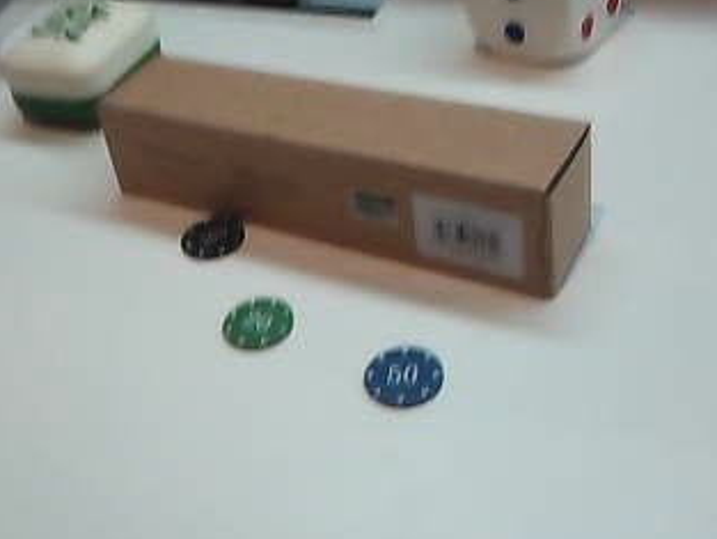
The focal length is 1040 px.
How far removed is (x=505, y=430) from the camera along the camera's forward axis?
48.3cm

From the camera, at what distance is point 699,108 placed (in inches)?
25.64

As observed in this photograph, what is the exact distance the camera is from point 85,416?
521mm

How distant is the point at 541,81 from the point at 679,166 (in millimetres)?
124

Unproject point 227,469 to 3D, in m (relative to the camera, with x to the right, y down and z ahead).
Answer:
(-0.061, 0.093, 0.486)

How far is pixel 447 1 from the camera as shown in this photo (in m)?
0.806

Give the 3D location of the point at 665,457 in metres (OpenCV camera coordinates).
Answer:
(0.129, 0.079, 0.462)

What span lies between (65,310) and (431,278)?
20.9 centimetres

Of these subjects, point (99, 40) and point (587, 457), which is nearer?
point (587, 457)

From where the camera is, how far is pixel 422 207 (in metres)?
0.546

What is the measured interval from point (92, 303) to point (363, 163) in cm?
17.7

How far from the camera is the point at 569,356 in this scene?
0.512 metres

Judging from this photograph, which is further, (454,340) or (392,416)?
(454,340)

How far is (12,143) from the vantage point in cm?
73.6

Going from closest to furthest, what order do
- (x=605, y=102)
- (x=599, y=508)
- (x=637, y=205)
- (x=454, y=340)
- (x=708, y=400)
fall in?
(x=599, y=508)
(x=708, y=400)
(x=454, y=340)
(x=637, y=205)
(x=605, y=102)

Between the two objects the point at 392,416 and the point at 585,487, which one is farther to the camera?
the point at 392,416

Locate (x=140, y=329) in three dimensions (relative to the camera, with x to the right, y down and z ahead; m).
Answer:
(-0.119, 0.033, 0.566)

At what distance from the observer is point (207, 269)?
23.56 inches

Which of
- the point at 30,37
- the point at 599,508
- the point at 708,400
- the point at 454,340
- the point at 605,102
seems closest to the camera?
the point at 599,508

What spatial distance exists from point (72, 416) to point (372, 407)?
0.153 m

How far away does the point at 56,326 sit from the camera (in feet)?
1.893

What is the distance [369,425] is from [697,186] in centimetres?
24.0

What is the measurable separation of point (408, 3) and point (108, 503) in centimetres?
48.4
